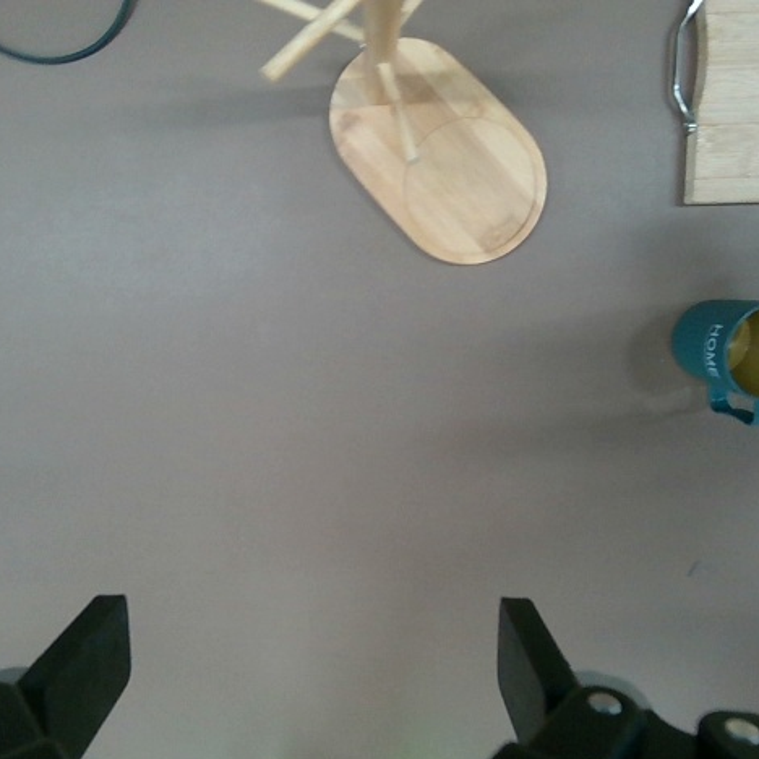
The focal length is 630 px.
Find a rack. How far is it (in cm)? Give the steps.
Location: (454, 154)
Edge pixels: (344, 163), (459, 61)
Apparent size = sqrt((459 - 344)**2 + (163 - 61)**2) = 154 px
Physical size ~ 13.3 cm
Depth = focal length * physical size / apparent size = 630 * 13.3 / 154 = 54.4 cm
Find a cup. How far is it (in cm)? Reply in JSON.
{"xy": [754, 354], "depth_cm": 57.2}
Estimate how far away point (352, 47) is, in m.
0.556
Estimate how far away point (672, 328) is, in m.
0.595
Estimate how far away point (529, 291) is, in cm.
59.1
